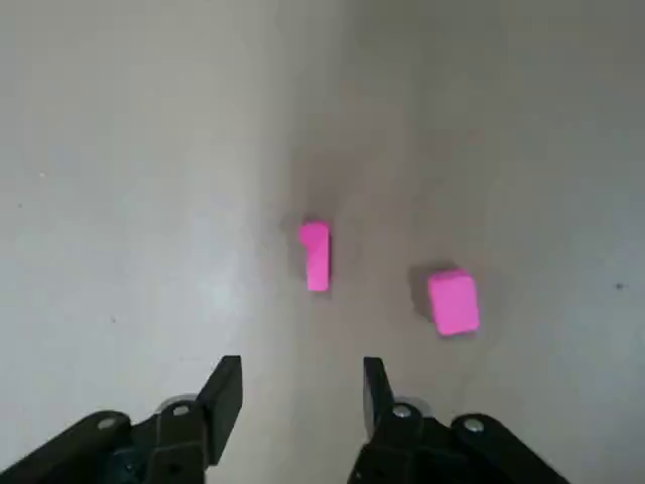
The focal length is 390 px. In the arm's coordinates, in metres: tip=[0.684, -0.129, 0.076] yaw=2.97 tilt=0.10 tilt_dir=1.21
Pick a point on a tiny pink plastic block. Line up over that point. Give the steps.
Tiny pink plastic block: pixel (450, 287)
Spot straight below the gripper: (315, 302)
Gap right in the image: about 0.076 m
Gap up in the image: about 0.014 m
Image right, in the arm's axes = (cos(yaw), sin(yaw)) = (cos(2.97), sin(2.97)) = (-0.985, 0.171)
Image up, in the arm's axes = (-sin(yaw), cos(yaw)) = (-0.171, -0.985)
Move = gap right * image right + gap up * image up = 0.076 * (-0.985, 0.171) + 0.014 * (-0.171, -0.985) = (-0.077, -0.001) m
New position = tip + move = (0.684, -0.129) + (-0.077, -0.001) = (0.607, -0.130) m
Length of the move = sqrt((-0.077)^2 + (-0.001)^2) = 0.077 m
Lined up before the move (within 0.02 m)? 0.077 >= 0.02, so no
